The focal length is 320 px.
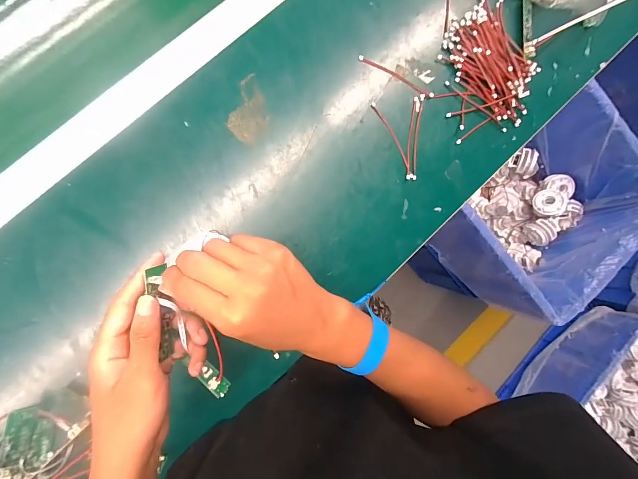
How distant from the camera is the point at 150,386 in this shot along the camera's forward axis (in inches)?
8.94

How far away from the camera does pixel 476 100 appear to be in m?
0.42

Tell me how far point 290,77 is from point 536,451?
0.43 m

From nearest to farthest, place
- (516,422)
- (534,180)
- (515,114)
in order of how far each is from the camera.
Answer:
(516,422) → (515,114) → (534,180)

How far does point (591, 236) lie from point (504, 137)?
1.740 ft

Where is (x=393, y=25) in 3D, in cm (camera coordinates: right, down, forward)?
(9.7, -27.6, 41.1)

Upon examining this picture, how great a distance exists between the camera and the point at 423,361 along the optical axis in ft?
1.03

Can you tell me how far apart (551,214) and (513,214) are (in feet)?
0.28

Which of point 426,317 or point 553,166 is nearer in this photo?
point 553,166

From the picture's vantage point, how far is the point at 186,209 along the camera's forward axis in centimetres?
37.2

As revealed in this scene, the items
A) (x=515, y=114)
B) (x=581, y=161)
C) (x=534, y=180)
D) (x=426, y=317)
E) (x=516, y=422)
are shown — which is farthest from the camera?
(x=426, y=317)

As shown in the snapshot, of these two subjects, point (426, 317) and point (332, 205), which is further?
point (426, 317)

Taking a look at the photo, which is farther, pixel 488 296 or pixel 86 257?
pixel 488 296

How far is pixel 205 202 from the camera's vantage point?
14.77 inches

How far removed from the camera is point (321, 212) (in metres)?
0.40

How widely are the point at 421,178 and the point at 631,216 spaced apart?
665mm

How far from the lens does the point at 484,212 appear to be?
848 millimetres

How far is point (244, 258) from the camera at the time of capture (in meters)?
0.23

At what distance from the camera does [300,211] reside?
15.48 inches

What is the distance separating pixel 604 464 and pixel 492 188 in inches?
30.77

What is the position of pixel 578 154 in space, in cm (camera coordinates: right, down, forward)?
(62.2, -20.4, 76.3)

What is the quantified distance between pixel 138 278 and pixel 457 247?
2.184ft

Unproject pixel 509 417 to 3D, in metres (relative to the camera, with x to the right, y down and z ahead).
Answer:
(0.163, 0.152, 0.273)
